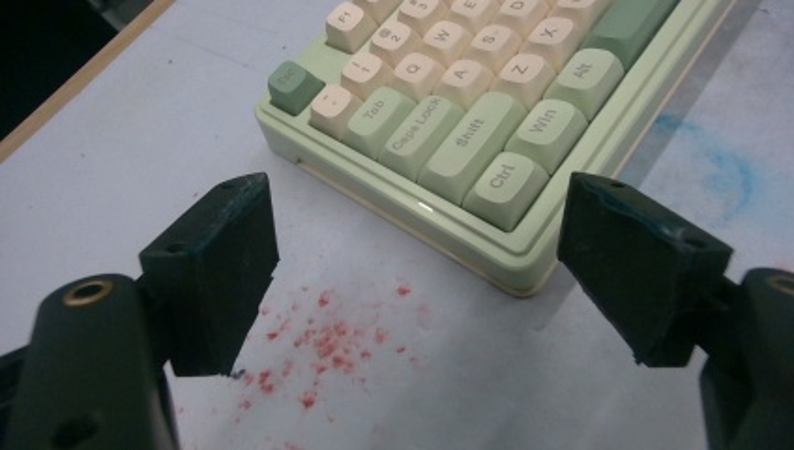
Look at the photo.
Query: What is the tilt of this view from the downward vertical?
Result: 35°
